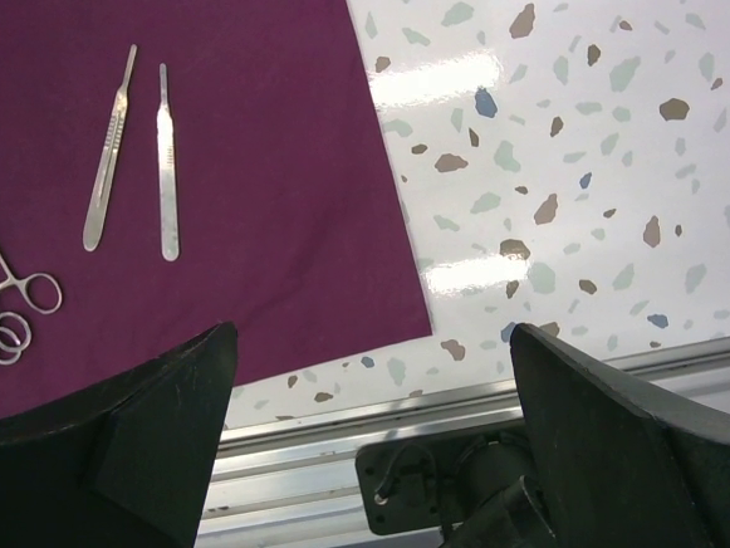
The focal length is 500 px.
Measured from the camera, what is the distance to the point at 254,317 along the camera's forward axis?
34.4cm

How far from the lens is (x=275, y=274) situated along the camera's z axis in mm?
338

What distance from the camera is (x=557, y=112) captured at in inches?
12.43

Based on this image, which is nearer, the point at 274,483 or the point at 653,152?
the point at 653,152

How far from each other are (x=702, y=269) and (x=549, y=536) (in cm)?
21.8

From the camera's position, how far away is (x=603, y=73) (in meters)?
0.31

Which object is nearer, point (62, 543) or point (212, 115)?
point (62, 543)

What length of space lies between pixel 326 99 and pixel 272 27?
5.5 cm

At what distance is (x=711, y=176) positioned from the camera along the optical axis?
321 mm

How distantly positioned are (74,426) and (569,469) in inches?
3.68

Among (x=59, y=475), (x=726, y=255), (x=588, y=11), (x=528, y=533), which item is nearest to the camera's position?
(x=59, y=475)

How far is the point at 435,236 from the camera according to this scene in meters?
0.33

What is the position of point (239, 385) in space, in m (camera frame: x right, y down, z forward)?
(-0.089, 0.079, 0.354)

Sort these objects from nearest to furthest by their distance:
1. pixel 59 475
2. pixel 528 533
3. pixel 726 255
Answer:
1. pixel 59 475
2. pixel 528 533
3. pixel 726 255

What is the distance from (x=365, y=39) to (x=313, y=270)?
0.15m

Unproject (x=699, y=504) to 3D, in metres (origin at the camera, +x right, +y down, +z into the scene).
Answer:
(0.043, 0.030, 0.061)

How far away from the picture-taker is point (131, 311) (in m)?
0.34

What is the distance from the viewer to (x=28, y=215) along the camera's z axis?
1.096 feet

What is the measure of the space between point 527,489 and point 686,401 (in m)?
0.20

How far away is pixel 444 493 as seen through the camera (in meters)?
0.36

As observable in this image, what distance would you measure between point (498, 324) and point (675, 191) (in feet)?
0.48

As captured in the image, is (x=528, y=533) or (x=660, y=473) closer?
(x=660, y=473)

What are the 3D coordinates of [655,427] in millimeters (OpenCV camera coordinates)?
(44, 23, 72)
